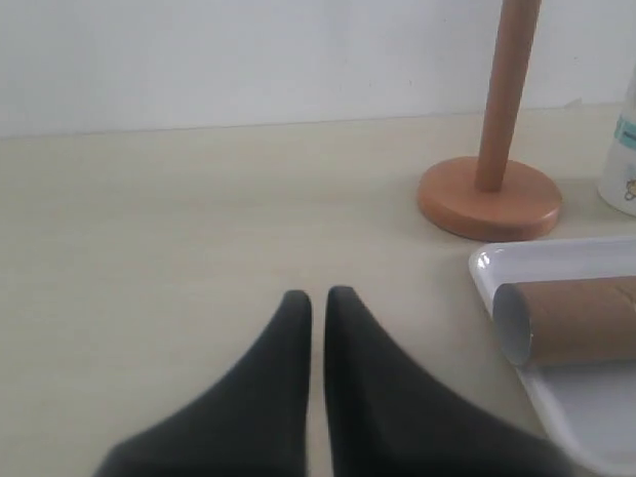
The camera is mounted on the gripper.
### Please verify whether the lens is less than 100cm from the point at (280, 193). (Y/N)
Y

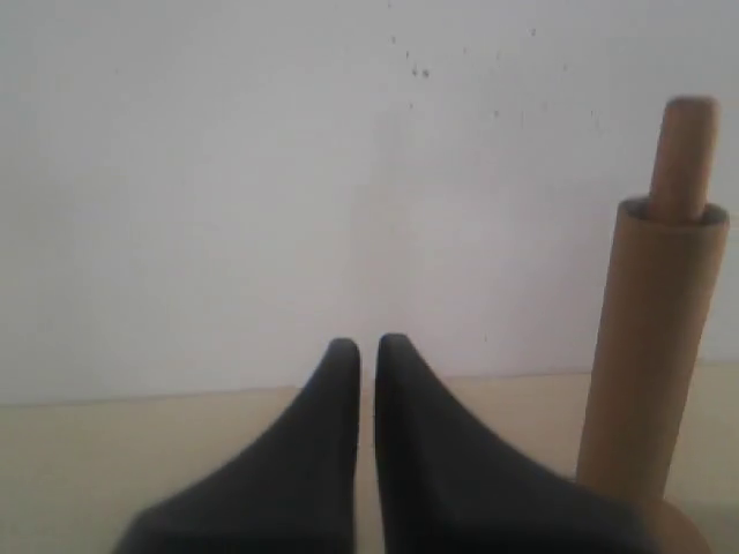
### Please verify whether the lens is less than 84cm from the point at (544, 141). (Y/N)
Y

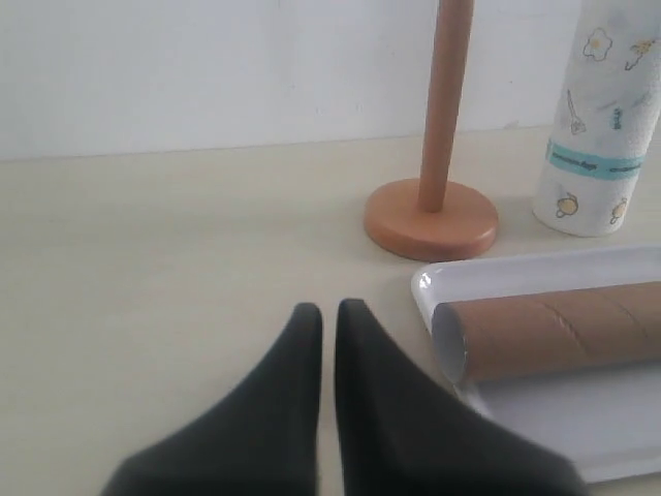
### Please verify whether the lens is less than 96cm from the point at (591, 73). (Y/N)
Y

